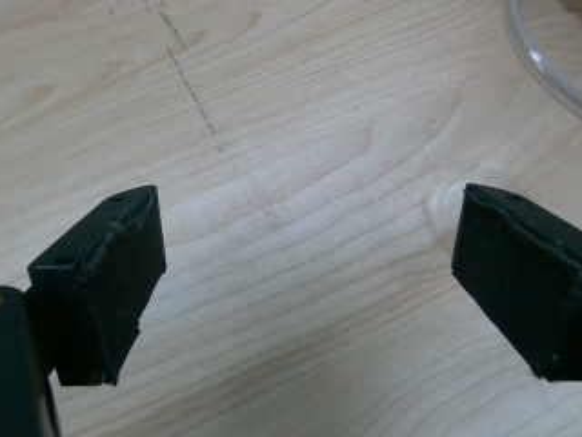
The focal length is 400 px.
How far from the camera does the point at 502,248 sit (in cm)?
8.6

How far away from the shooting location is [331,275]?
0.160 m

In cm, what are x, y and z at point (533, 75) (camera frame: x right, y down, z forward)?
(12.7, -7.5, 20.7)

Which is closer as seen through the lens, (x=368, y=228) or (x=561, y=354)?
(x=561, y=354)

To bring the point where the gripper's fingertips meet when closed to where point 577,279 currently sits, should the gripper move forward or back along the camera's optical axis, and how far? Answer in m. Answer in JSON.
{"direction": "back", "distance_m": 0.045}

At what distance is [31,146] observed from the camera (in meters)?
0.181

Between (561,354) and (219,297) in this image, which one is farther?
(219,297)

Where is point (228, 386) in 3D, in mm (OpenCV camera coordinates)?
(-23, 61, 141)

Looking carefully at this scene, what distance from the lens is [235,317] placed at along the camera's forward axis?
15.2cm

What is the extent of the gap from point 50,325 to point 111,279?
13mm

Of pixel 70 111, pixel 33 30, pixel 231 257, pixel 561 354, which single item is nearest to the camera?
pixel 561 354

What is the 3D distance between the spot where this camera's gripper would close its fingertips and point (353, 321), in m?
0.054

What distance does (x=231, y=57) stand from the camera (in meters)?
0.208

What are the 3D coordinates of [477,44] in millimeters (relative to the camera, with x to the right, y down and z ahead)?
(102, -95, 216)

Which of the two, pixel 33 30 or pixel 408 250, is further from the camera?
pixel 33 30

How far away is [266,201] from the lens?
17.3 cm

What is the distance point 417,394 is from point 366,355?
0.071ft

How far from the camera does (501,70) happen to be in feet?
0.685

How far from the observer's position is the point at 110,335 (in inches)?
3.01

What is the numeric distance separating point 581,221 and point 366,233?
3.69 inches

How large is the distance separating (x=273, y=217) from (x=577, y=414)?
0.432 feet

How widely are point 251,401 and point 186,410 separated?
0.076 feet

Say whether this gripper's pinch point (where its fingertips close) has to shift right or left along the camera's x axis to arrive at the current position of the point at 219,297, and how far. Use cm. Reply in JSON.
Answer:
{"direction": "left", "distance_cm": 3.6}

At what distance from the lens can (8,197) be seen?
170mm

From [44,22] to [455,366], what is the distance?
268mm

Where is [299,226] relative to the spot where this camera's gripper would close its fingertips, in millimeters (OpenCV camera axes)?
(-5, -3, 55)

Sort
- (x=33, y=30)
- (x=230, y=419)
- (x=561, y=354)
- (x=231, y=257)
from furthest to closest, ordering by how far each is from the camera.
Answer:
(x=33, y=30) → (x=231, y=257) → (x=230, y=419) → (x=561, y=354)
